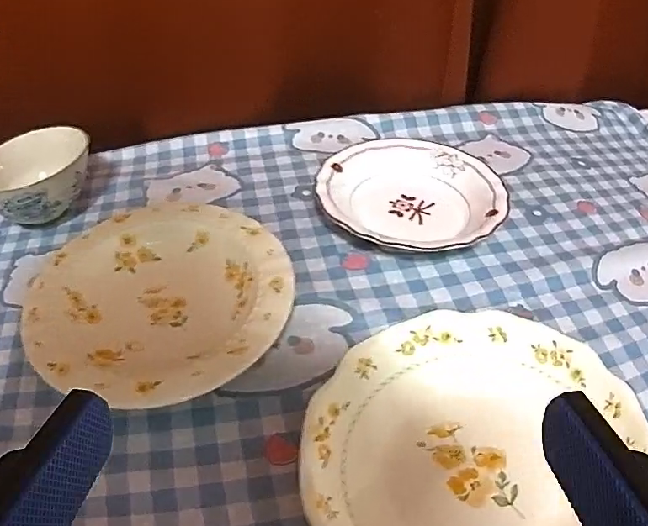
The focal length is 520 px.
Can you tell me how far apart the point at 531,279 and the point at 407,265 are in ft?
0.352

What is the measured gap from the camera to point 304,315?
0.389 metres

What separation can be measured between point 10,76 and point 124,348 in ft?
1.185

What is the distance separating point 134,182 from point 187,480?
1.135 feet

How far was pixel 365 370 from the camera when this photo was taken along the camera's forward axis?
1.036 ft

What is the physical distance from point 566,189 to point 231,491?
1.497 feet

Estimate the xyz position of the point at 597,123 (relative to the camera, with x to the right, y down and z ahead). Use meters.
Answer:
(0.385, -0.195, 0.638)

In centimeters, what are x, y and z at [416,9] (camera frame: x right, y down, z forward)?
(10.6, -29.0, 53.8)

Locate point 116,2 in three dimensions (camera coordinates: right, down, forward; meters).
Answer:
(-0.217, -0.271, 0.460)

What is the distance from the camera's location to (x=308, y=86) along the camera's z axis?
1.940ft

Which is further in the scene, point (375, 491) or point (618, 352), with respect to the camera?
point (618, 352)

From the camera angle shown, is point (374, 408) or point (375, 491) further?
point (374, 408)

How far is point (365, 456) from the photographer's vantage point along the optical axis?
0.946 feet

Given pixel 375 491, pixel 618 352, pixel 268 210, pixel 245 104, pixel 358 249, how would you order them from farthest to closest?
pixel 245 104 → pixel 268 210 → pixel 358 249 → pixel 618 352 → pixel 375 491

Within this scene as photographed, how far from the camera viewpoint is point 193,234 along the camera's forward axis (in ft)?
1.382

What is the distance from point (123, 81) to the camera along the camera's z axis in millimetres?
525

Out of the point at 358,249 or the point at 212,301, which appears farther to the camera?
the point at 358,249

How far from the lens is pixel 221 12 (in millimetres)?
501

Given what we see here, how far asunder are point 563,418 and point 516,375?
24.6 centimetres

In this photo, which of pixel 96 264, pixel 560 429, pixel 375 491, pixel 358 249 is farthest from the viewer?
pixel 358 249

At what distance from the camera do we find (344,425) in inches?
11.57

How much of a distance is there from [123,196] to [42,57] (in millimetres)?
186

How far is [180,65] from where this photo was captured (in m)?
0.532
